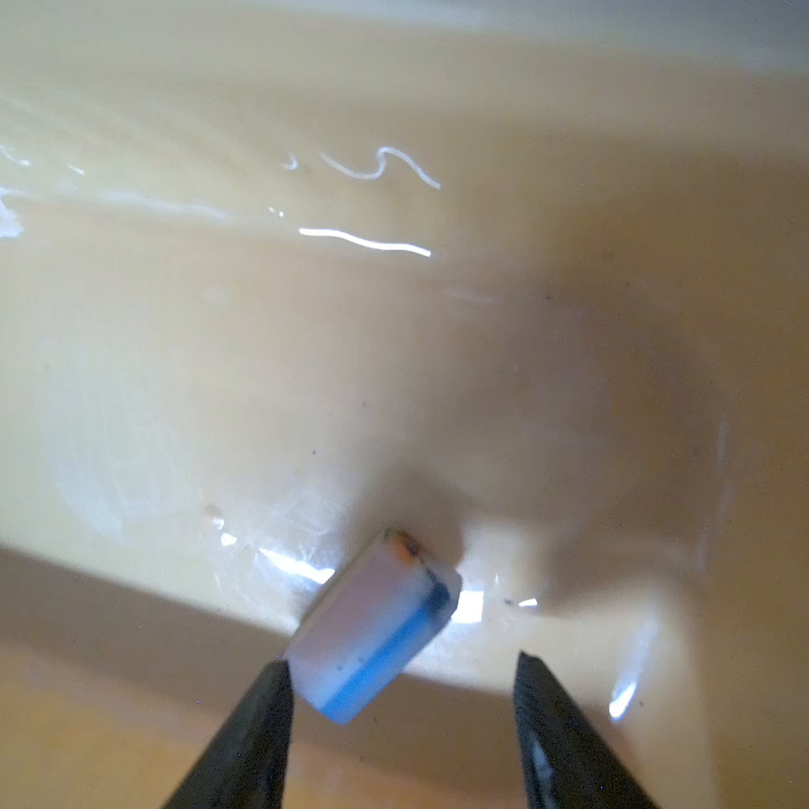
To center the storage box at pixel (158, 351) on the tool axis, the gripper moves 5.5 centimetres left and 5.3 centimetres up.
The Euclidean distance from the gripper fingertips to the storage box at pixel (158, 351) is 8.5 centimetres.
